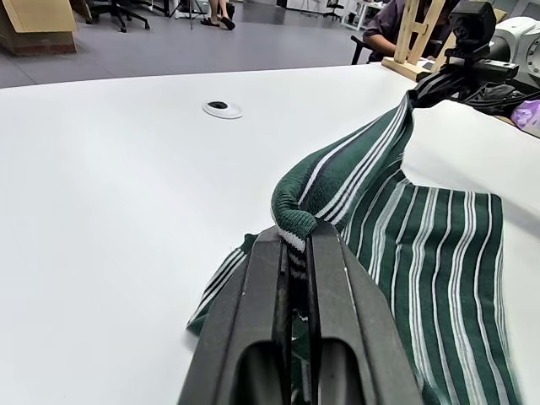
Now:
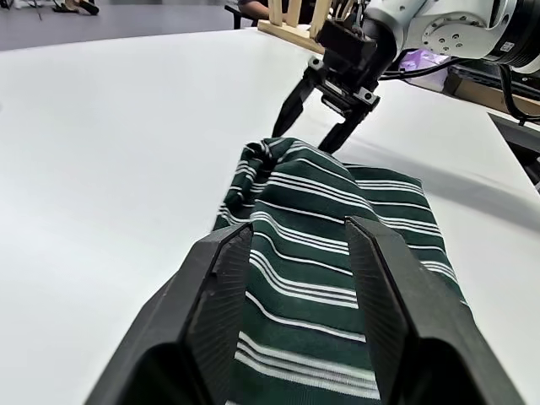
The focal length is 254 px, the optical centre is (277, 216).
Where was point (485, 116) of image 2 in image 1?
out of view
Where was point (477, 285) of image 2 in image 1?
out of view
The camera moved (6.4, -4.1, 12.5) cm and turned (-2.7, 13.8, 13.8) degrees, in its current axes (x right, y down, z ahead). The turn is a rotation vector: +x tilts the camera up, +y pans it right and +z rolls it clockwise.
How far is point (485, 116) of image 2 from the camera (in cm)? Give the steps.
In image 1: out of view, so can't triangulate
Depth by eye: about 65.3 cm
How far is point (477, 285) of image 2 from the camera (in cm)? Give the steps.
In image 1: out of view, so can't triangulate
Depth by eye: about 20.4 cm
